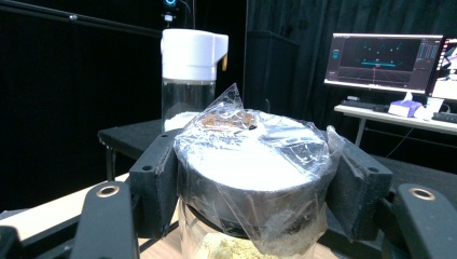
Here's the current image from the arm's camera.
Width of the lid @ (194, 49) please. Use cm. Probably around 4.6 centimeters.
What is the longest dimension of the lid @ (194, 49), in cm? About 6.5 centimeters, I think.
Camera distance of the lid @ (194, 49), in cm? The camera is 23.0 centimeters from the lid @ (194, 49).
